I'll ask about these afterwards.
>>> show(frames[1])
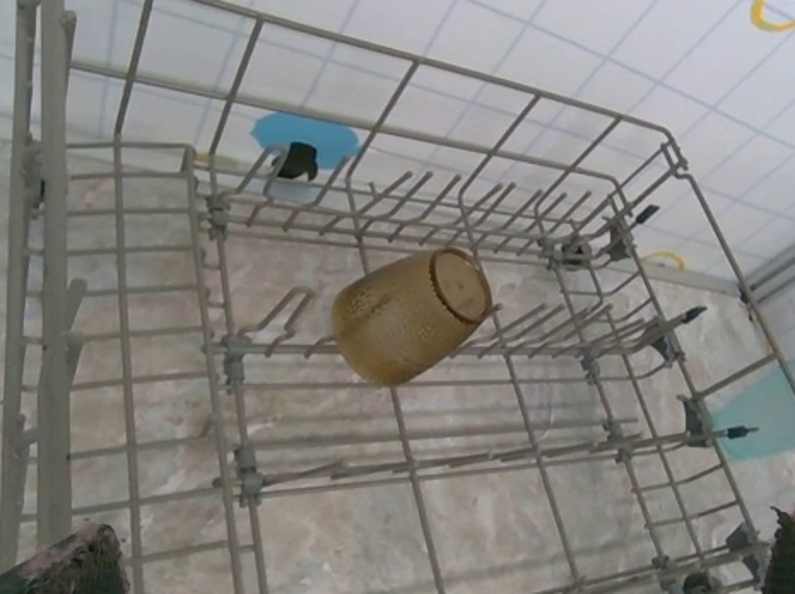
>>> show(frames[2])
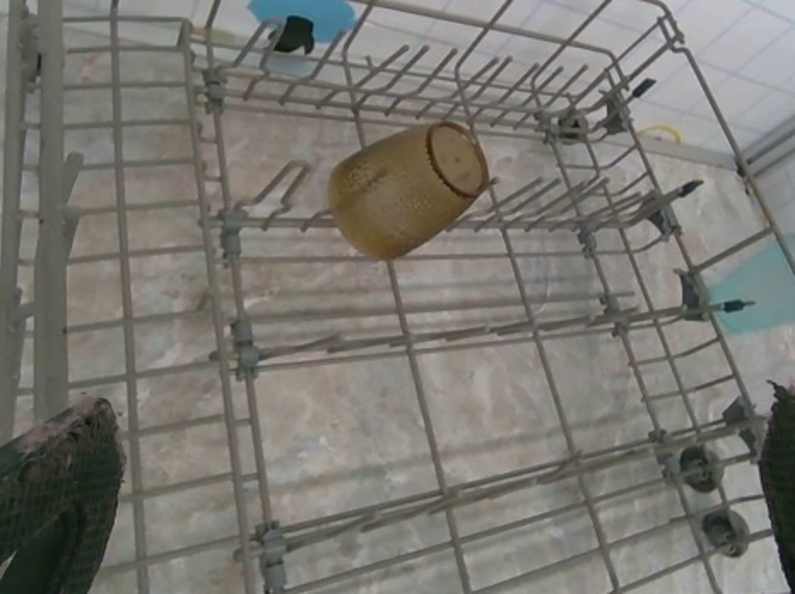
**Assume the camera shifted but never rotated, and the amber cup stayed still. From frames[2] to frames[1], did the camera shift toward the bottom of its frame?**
No.

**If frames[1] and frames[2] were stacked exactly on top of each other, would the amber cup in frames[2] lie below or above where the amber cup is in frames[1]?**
Above.

